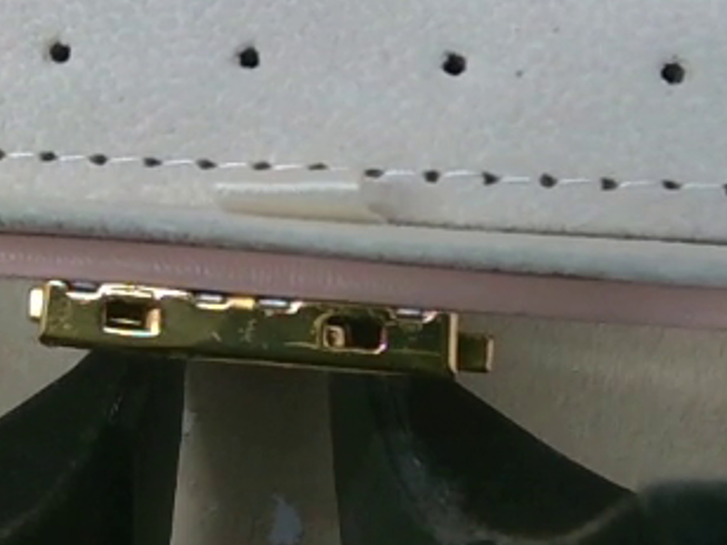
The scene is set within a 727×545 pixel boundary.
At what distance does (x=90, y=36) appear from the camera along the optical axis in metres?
0.08

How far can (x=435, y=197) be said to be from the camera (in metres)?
0.08

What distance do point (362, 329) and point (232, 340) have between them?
0.01 m

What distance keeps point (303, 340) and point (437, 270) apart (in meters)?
0.02

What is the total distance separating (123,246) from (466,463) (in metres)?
0.03

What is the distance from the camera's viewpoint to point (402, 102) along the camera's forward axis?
80 mm

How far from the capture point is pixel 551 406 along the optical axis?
0.15 meters

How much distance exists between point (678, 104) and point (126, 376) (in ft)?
0.20

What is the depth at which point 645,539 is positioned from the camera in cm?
3.8

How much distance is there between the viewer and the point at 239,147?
0.08 metres

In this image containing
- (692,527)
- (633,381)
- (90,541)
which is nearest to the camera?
(692,527)

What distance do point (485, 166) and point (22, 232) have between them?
0.117 ft

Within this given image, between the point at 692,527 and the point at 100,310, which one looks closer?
the point at 692,527

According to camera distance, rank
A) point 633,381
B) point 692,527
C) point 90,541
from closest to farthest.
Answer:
1. point 692,527
2. point 90,541
3. point 633,381

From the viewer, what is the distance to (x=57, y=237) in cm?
7.7

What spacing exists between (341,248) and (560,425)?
8.7cm

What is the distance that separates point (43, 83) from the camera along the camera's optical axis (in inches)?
3.20

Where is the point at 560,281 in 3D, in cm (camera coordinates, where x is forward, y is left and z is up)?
(7.6, -1.4, -0.1)

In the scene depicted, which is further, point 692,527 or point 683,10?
point 683,10

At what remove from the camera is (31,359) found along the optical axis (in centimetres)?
15.7

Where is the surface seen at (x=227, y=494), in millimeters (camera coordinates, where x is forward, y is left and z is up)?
(155, 21, -33)

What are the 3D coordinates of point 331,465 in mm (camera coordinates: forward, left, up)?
(154, 5, -28)
